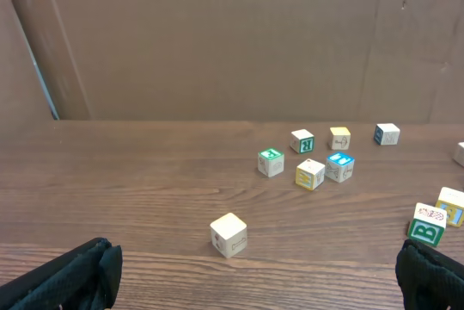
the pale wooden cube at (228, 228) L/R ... Left
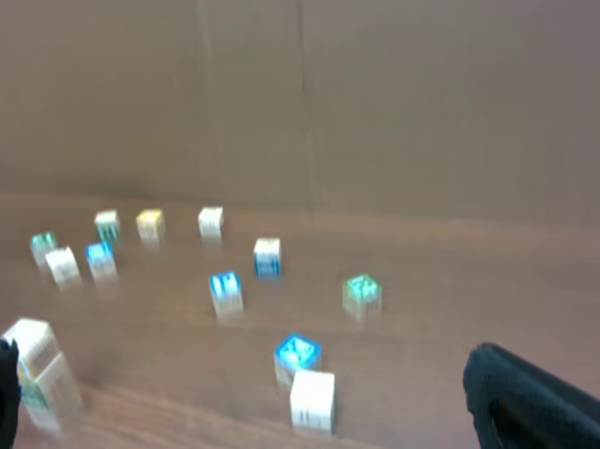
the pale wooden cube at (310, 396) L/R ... Right
